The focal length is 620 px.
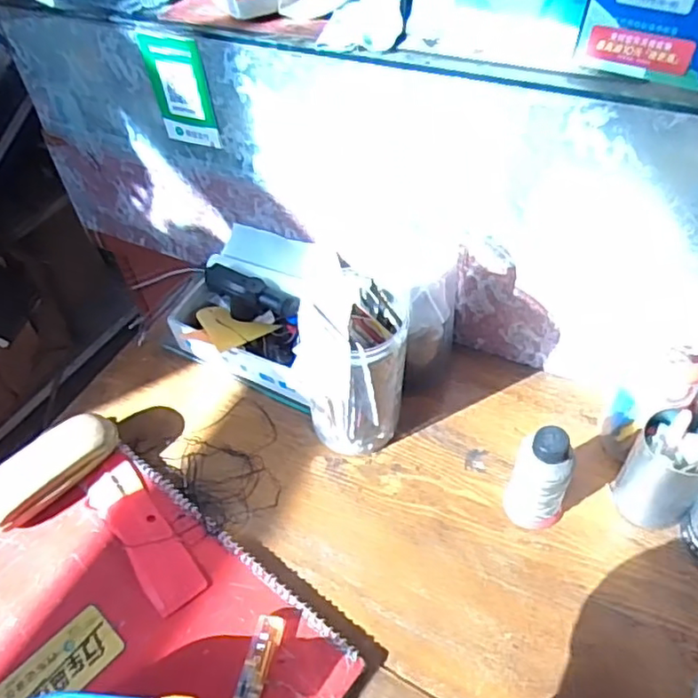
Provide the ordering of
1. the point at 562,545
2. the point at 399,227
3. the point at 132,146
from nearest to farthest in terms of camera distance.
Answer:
1. the point at 562,545
2. the point at 399,227
3. the point at 132,146

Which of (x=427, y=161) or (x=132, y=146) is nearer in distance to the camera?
(x=427, y=161)

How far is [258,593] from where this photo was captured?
0.57m

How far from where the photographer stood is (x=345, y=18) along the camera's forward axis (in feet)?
1.92

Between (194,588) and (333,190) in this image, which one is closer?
(194,588)

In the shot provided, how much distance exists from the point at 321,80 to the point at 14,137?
1134 mm

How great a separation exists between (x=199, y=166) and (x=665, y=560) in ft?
2.17

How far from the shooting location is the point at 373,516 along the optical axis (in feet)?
2.06

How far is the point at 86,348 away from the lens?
1.69 m

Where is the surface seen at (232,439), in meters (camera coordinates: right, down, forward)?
(-0.131, 0.101, 0.695)

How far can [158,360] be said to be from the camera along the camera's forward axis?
780 millimetres

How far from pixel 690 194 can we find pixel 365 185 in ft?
1.03

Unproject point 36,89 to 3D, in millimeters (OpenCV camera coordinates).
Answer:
(-404, -336, 803)

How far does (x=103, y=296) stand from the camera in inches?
69.04

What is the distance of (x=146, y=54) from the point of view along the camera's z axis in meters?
0.68

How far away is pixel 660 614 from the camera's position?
0.55m

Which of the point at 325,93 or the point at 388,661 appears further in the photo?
the point at 325,93

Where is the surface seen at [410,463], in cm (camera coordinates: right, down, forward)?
(6.6, 12.2, 66.3)

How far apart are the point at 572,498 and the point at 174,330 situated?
1.577ft

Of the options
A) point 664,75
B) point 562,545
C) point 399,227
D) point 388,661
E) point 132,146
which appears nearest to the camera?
point 664,75

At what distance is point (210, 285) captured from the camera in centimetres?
75.0

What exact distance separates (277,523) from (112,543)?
0.16 metres

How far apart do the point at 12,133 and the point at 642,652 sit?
5.115 ft
